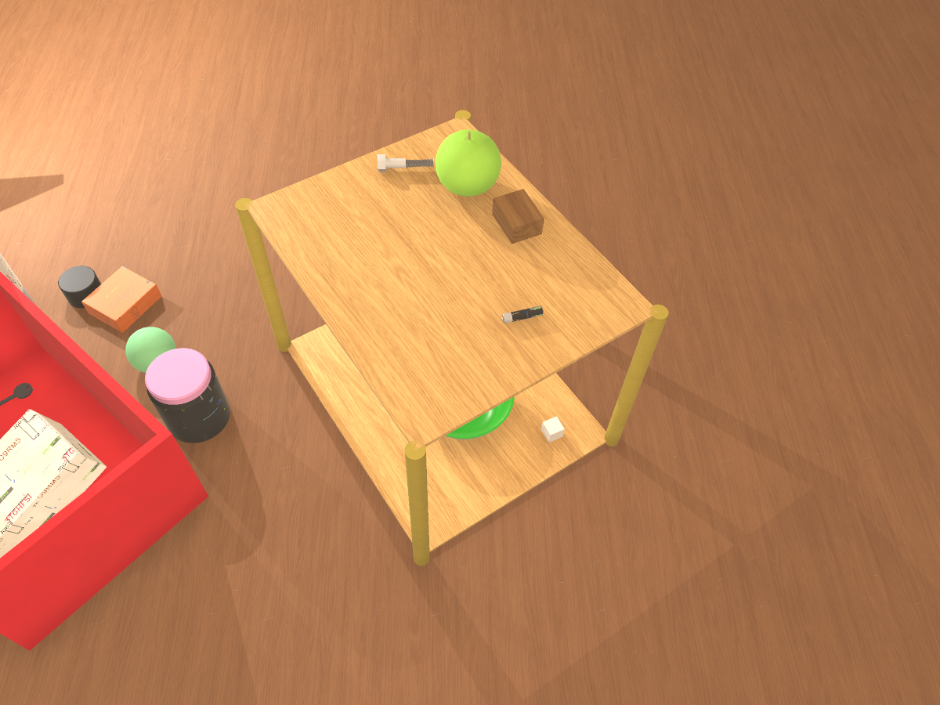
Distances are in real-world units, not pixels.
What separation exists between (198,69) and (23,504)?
3.161ft

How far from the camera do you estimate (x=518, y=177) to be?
96.4cm

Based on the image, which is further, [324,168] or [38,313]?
[324,168]

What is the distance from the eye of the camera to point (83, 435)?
3.496 ft

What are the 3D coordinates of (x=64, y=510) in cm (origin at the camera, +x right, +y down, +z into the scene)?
(-43.2, 16.8, 82.8)

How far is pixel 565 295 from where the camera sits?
33.81 inches

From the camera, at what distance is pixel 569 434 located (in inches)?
42.79

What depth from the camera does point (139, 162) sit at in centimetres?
138.0

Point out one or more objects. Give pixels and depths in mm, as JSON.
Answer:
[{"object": "key", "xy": [19, 392], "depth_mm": 1098}, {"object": "battery", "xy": [522, 314], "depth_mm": 830}]

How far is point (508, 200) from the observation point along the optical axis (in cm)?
90.3

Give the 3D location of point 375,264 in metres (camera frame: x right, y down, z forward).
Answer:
(-0.106, -0.099, 0.876)

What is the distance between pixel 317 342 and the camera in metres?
1.163

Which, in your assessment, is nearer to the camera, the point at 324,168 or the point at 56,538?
the point at 56,538

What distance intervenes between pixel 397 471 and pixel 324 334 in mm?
257

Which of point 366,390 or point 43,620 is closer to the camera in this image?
point 43,620

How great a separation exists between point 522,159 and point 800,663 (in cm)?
92.0

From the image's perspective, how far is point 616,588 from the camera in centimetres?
97.0

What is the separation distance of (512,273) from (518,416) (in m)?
0.289
